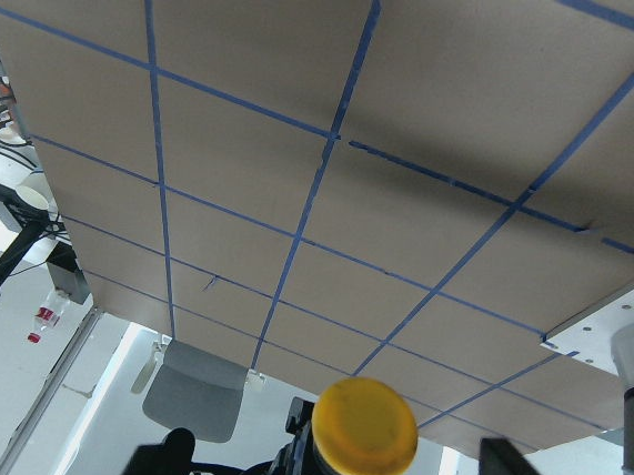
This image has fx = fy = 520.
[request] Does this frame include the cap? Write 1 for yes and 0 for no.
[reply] 1
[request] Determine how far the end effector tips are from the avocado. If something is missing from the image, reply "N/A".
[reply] N/A
